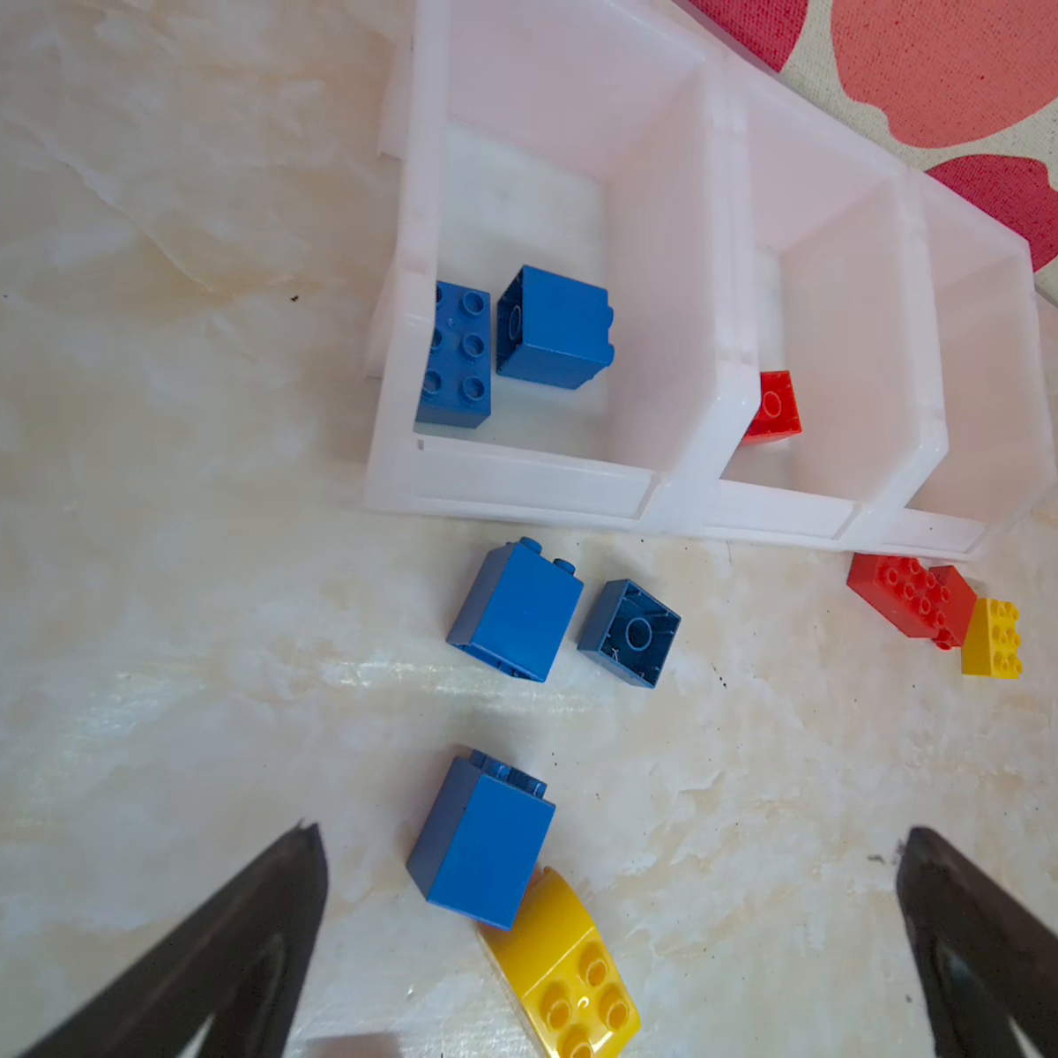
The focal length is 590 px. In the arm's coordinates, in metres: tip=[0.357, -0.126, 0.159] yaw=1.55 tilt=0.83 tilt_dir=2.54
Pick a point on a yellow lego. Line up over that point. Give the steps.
Yellow lego: at (555, 960)
Where the gripper would land: (409, 738)
Offset right in the image ≈ 0.042 m
Offset up in the image ≈ -0.063 m
Image right, in the arm's axes = (cos(yaw), sin(yaw)) = (cos(1.55), sin(1.55)) = (0.021, 1.000)
Image up, in the arm's axes = (-sin(yaw), cos(yaw)) = (-1.000, 0.021)
Move = offset right * image right + offset up * image up = 0.042 * (0.021, 1.000) + (-0.063) * (-1.000, 0.021) = (0.064, 0.041) m
New position = tip + move = (0.357, -0.126) + (0.064, 0.041) = (0.421, -0.085) m
Distance to move = sqrt(0.064^2 + 0.041^2) = 0.076 m
Already lined up (within 0.02 m)? 0.076 >= 0.02, so no
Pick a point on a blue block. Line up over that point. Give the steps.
Blue block: at (490, 817)
Where the gripper would land: (409, 738)
Offset right in the image ≈ 0.020 m
Offset up in the image ≈ -0.021 m
Image right, in the arm's axes = (cos(yaw), sin(yaw)) = (cos(1.55), sin(1.55)) = (0.021, 1.000)
Image up, in the arm's axes = (-sin(yaw), cos(yaw)) = (-1.000, 0.021)
Move = offset right * image right + offset up * image up = 0.020 * (0.021, 1.000) + (-0.021) * (-1.000, 0.021) = (0.021, 0.020) m
New position = tip + move = (0.357, -0.126) + (0.021, 0.020) = (0.378, -0.106) m
Distance to move = sqrt(0.021^2 + 0.020^2) = 0.029 m
Already lined up (within 0.02 m)? 0.029 >= 0.02, so no
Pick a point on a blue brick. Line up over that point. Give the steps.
Blue brick: at (525, 592)
Where the gripper would land: (409, 738)
Offset right in the image ≈ 0.030 m
Offset up in the image ≈ 0.049 m
Image right, in the arm's axes = (cos(yaw), sin(yaw)) = (cos(1.55), sin(1.55)) = (0.021, 1.000)
Image up, in the arm's axes = (-sin(yaw), cos(yaw)) = (-1.000, 0.021)
Move = offset right * image right + offset up * image up = 0.030 * (0.021, 1.000) + 0.049 * (-1.000, 0.021) = (-0.048, 0.031) m
New position = tip + move = (0.357, -0.126) + (-0.048, 0.031) = (0.309, -0.095) m
Distance to move = sqrt((-0.048)^2 + 0.031^2) = 0.057 m
Already lined up (within 0.02 m)? 0.057 >= 0.02, so no
